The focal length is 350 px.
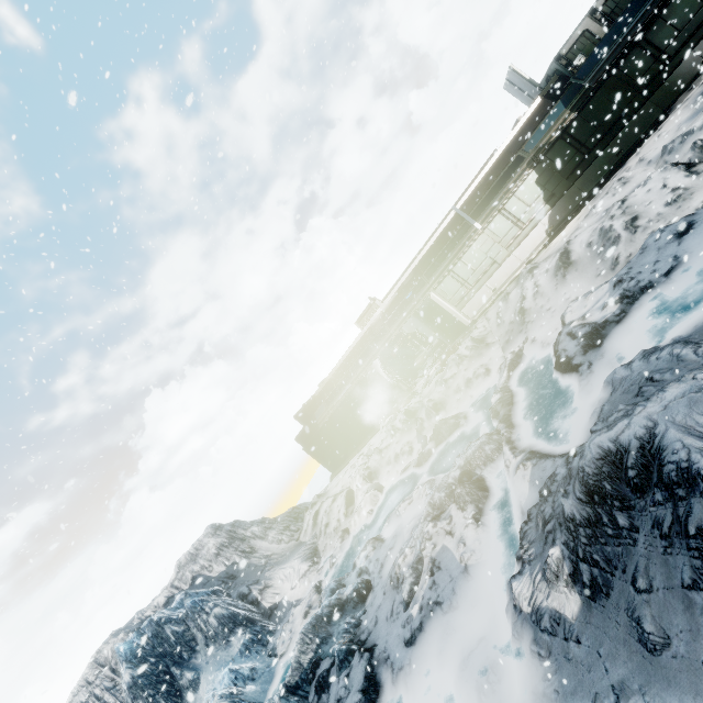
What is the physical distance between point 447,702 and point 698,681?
14.5ft

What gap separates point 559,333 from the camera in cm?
1077

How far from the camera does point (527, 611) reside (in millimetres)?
5566

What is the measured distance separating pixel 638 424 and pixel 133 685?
21.6 metres

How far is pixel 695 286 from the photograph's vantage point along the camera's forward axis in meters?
7.75

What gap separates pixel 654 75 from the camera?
44.4 feet

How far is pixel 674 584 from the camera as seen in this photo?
365 centimetres

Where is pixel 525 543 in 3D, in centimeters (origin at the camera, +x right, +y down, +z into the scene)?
(317, 349, 640)

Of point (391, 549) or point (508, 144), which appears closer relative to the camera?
point (391, 549)

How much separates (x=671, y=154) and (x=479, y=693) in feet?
51.7

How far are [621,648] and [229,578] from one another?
21125 mm

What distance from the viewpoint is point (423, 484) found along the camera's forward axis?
12.6 meters

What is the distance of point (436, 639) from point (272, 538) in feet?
56.1

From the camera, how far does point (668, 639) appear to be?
354cm

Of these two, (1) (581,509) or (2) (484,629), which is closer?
(1) (581,509)

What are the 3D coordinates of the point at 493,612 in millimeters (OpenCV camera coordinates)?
(2593, 4755, 6406)

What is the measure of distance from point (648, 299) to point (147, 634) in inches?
972

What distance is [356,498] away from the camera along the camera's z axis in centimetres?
1730

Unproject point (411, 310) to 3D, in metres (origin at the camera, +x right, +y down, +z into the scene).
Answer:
(3.37, -2.32, 19.80)

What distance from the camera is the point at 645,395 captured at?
19.0 ft

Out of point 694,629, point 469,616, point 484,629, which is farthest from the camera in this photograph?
point 469,616

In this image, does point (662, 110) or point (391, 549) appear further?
point (662, 110)

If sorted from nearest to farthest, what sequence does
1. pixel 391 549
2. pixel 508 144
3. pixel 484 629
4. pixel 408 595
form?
pixel 484 629
pixel 408 595
pixel 391 549
pixel 508 144
